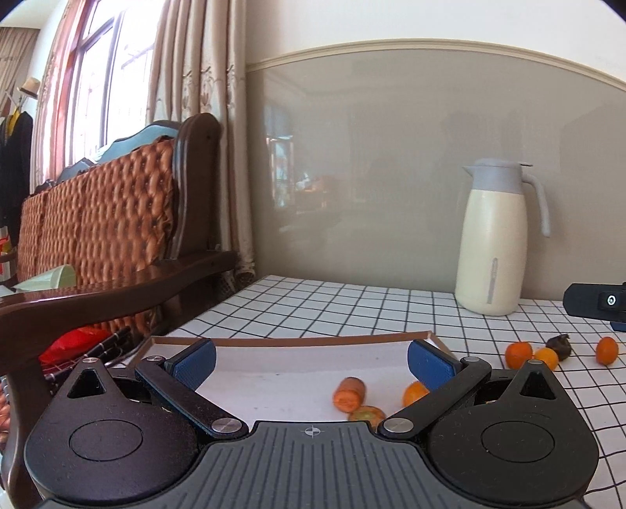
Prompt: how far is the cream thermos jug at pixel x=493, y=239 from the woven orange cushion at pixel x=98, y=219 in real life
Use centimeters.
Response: Looks like 97.1 centimeters.

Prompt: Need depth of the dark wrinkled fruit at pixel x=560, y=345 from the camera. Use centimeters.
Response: Depth: 29.0 centimeters.

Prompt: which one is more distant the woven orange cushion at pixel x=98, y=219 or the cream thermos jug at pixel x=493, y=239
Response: That's the woven orange cushion.

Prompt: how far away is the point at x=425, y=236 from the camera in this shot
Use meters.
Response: Its depth is about 0.598 meters.

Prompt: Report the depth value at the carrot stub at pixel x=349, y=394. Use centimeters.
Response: It's roughly 25.6 centimeters from the lens.

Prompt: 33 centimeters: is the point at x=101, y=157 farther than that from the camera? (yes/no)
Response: yes

